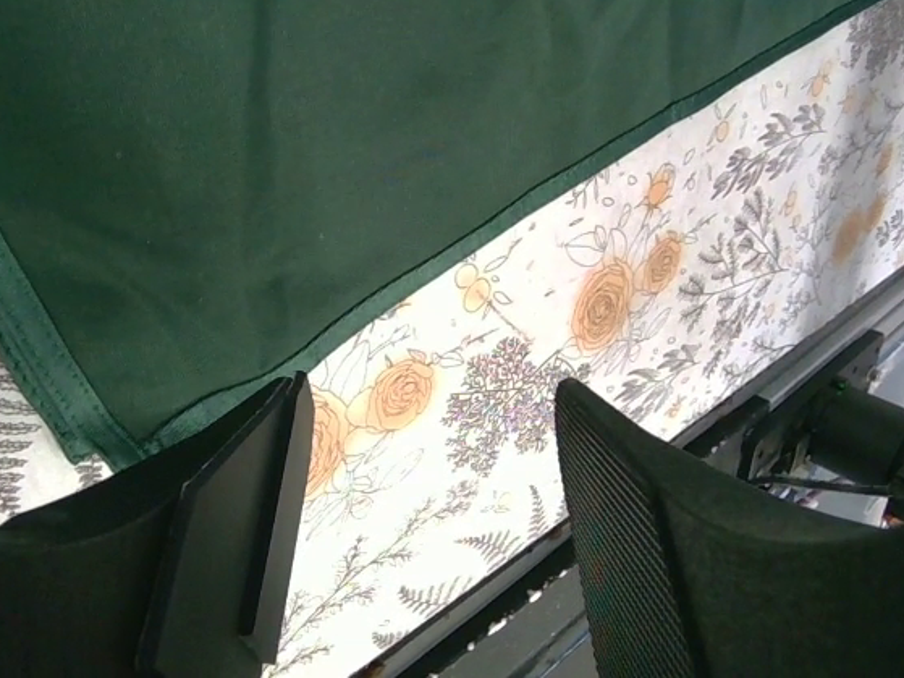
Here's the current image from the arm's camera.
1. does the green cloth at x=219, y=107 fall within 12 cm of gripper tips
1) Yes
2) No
1
